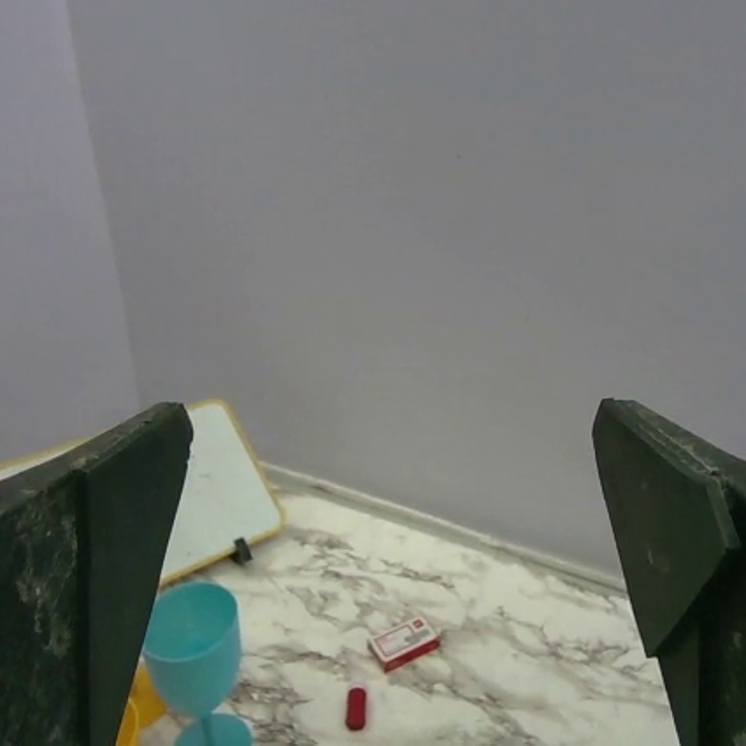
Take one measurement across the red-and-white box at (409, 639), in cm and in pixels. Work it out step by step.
Real size: about 7.0 cm
Edge pixels: (376, 656), (434, 628)
Size in the image = sqrt((434 - 376)^2 + (656 - 628)^2) = 64 px
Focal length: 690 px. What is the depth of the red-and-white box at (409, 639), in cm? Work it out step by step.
Depth = focal length * real size / size in the image = 690 * 7.0 / 64 = 75.5 cm
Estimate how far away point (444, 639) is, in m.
0.763
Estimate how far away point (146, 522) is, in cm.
12.4
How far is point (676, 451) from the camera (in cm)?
10.9
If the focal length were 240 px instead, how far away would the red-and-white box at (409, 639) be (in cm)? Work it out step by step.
Depth = focal length * real size / size in the image = 240 * 7.0 / 64 = 26.2 cm
